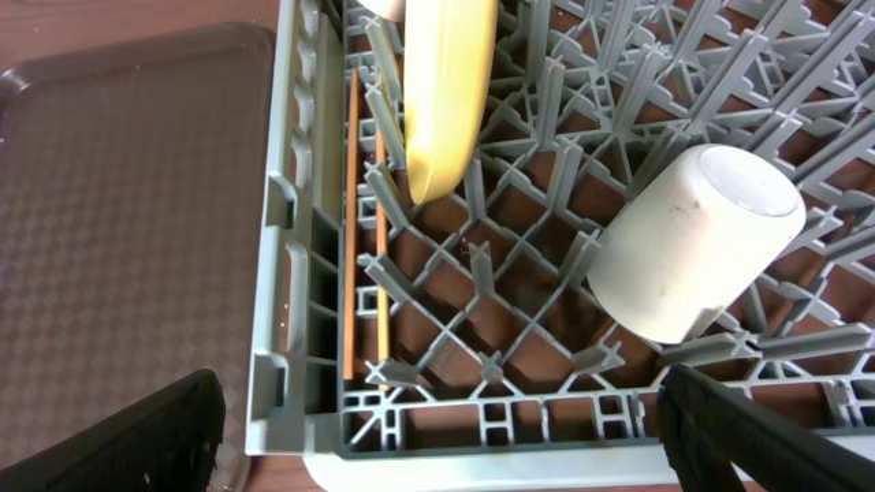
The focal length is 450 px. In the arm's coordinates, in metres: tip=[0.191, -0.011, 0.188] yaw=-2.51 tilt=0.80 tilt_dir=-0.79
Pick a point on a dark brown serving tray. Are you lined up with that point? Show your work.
Dark brown serving tray: at (134, 116)
Spot straight below the gripper: (480, 408)
Gap right in the picture ≈ -0.307 m
Gap up in the picture ≈ 0.246 m
Picture right, in the arm's axes = (cos(yaw), sin(yaw)) = (cos(-2.51), sin(-2.51)) = (-0.807, -0.590)
Picture up, in the arm's axes = (-sin(yaw), cos(yaw)) = (0.590, -0.807)
Move = gap right * picture right + gap up * picture up = -0.307 * (-0.807, -0.590) + 0.246 * (0.590, -0.807) = (0.393, -0.017) m
New position = tip + move = (0.191, -0.011) + (0.393, -0.017) = (0.584, -0.028) m
Distance to move = sqrt(0.393^2 + (-0.017)^2) = 0.393 m
Lined up (within 0.02 m)? 0.393 >= 0.02, so no
